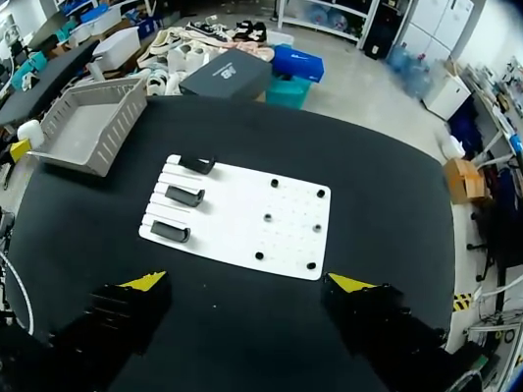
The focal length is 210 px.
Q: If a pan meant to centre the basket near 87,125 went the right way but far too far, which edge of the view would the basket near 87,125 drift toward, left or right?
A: right
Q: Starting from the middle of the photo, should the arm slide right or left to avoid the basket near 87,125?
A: right
